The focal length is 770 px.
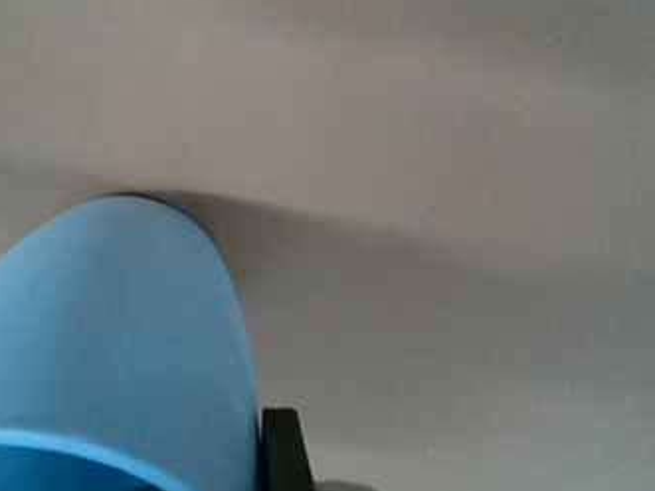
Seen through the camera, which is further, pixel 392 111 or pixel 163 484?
pixel 392 111

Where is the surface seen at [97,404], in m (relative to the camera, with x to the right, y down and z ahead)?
(-0.032, 0.022, 0.109)

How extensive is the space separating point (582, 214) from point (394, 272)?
0.164 feet

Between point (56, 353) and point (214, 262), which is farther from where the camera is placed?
point (214, 262)

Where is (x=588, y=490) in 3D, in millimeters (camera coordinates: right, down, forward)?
(81, 75, 245)

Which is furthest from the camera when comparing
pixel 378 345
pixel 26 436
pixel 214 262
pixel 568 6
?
pixel 378 345

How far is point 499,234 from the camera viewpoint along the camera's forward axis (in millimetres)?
197

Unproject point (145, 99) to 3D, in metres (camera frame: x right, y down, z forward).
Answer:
(-0.044, -0.035, 0.182)

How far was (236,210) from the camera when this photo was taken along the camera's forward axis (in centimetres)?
19.7

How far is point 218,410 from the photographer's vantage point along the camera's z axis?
130mm

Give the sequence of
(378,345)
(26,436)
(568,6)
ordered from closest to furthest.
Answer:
(26,436), (568,6), (378,345)

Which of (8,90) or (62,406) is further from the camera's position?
(8,90)

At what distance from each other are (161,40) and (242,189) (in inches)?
1.67

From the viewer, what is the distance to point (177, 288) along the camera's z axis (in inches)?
5.97

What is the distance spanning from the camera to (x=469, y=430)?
0.768 ft

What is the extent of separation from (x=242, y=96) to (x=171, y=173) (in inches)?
1.13

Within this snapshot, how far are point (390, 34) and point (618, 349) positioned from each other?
0.11m

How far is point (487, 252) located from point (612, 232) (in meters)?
0.03

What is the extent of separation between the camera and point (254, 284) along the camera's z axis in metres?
0.21

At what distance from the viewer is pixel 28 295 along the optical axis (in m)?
0.13

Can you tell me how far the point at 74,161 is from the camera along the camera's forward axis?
7.55 inches

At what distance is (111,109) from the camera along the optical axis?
18.3 centimetres

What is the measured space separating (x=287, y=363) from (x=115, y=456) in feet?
0.40
